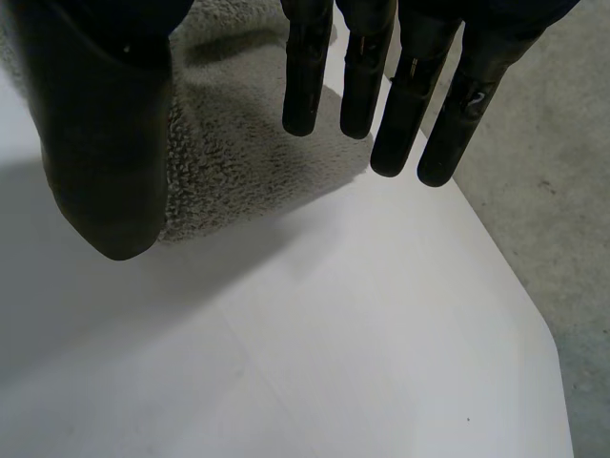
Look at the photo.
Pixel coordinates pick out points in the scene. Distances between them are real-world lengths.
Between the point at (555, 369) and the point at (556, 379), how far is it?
2.3 centimetres

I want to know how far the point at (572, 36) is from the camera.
49.4 centimetres

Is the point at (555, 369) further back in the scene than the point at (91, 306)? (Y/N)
Y

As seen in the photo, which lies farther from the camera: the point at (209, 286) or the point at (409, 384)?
the point at (409, 384)

